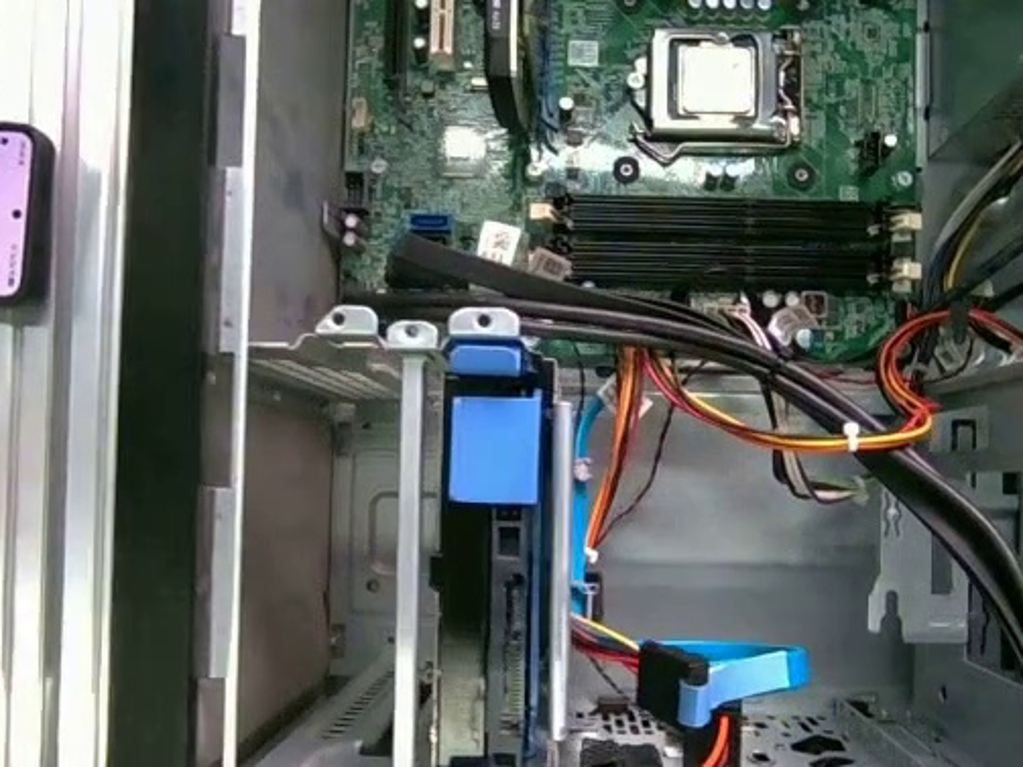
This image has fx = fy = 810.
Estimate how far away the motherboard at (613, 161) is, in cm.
34.9
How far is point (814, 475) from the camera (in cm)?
36.2
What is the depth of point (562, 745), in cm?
21.7
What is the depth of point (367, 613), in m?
0.350
